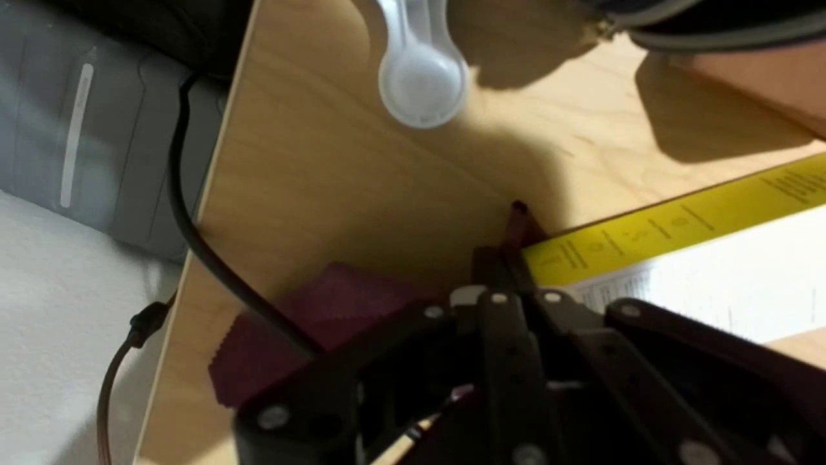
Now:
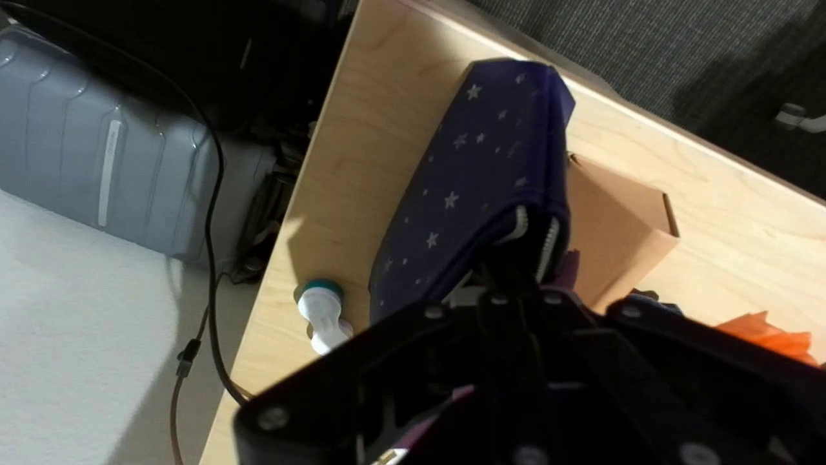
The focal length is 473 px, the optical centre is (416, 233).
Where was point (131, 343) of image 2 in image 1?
[82, 350]
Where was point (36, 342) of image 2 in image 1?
out of view
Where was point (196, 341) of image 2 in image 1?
[164, 305]
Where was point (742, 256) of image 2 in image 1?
out of view
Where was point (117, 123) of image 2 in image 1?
[91, 67]
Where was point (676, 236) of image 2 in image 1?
out of view
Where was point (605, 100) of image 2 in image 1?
out of view
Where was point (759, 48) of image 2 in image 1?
out of view
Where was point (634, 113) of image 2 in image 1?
out of view
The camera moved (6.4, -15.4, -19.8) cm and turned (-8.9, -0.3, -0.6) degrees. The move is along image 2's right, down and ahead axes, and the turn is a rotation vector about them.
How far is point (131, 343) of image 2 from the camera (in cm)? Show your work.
Match in image 1: (82, 350)
Lens distortion: small
Without the rotation = (82, 350) rotated by (8.9, 0.3, 0.6) degrees = (93, 271)
Parallax in y = 271 - 343 = -72 px
Pixels from centre = 271 - 233 = 38 px
Depth = (focal length × move down - pixels from centre × move ahead) / parallax = (473 × (-15.4) - 38 × (-19.8)) / (-72) = (-7284.2 - (-752.4)) / (-72) = -6531.8 / (-72) = 90.7 cm
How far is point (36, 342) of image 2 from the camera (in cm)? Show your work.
Match in image 1: out of view, so can't triangulate
Estimated depth ≈ 81.8 cm
